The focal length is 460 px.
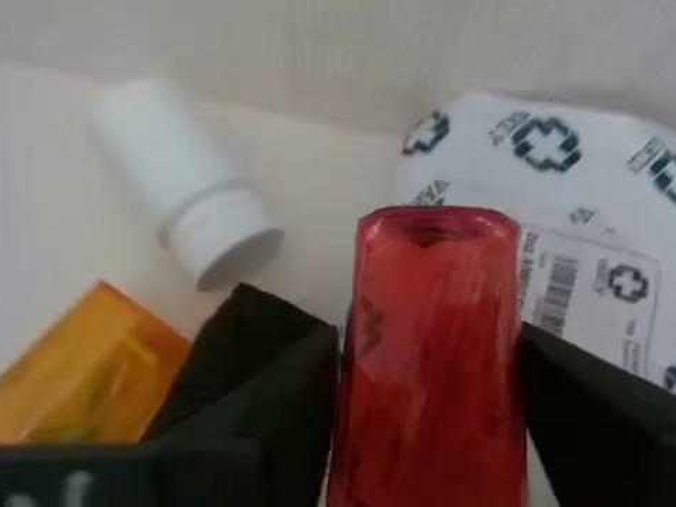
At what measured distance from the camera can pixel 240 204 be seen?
0.21 metres

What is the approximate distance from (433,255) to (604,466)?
0.04m

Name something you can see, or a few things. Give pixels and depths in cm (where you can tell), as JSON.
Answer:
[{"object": "small red bottle", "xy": [427, 351], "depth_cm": 8.4}, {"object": "white-green packet", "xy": [586, 211]}, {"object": "small white bottle", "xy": [185, 183], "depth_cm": 20.7}]

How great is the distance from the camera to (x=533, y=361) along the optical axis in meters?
0.09

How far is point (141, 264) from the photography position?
21.9cm

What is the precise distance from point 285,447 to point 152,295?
6.62 inches

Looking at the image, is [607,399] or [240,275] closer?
[607,399]

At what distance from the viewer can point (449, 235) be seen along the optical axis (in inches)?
3.53

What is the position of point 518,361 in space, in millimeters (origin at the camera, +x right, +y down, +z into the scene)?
(38, 22, 91)

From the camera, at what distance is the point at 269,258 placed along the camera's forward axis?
222 millimetres

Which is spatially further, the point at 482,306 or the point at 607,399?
the point at 482,306

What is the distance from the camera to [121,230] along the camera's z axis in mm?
223

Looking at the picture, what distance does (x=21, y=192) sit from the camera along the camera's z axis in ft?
0.74

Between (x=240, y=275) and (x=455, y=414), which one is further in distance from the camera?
(x=240, y=275)

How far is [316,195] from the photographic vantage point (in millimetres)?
234

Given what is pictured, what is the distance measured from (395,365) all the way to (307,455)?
0.072ft

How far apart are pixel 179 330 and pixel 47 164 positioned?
0.349 ft

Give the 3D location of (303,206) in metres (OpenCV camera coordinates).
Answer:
(-0.017, -0.024, 0.231)
